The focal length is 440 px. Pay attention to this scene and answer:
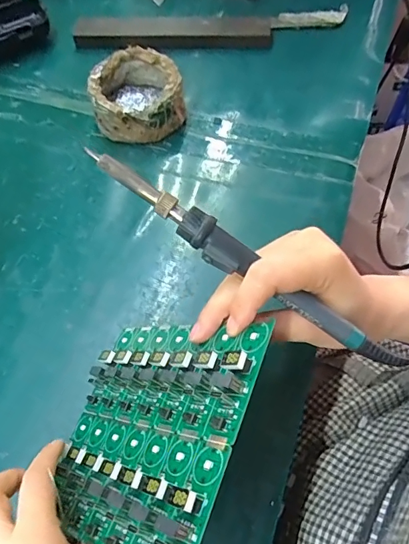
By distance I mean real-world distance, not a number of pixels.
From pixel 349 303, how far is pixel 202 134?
25.1 cm

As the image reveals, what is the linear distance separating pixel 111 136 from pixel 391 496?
37.6 centimetres

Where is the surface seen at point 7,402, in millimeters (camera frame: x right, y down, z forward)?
(-144, 96, 310)

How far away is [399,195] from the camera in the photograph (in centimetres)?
84.2

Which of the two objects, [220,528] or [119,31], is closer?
[220,528]

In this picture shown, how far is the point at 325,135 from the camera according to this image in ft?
1.388

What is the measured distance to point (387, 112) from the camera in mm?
998

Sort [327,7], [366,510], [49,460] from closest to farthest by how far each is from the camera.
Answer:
1. [49,460]
2. [366,510]
3. [327,7]

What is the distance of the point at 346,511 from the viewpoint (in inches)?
11.80

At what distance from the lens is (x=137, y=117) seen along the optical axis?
403 mm

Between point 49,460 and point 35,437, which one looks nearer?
point 49,460

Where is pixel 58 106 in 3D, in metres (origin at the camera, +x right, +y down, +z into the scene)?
(-0.148, -0.166, 0.458)

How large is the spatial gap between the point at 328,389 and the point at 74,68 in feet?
1.370

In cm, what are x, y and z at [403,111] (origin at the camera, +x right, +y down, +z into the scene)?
(42.6, -34.1, 99.1)

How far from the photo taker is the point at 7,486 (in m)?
0.245

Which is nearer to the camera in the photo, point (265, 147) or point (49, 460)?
point (49, 460)

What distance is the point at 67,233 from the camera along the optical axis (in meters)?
0.384

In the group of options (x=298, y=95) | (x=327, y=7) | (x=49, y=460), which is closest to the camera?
(x=49, y=460)

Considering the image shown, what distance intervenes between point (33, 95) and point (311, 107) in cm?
28.2

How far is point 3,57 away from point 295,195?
1.155 feet

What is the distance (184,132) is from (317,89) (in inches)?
5.70

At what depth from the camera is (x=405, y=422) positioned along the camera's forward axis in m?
0.347

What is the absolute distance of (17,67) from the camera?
1.594 ft
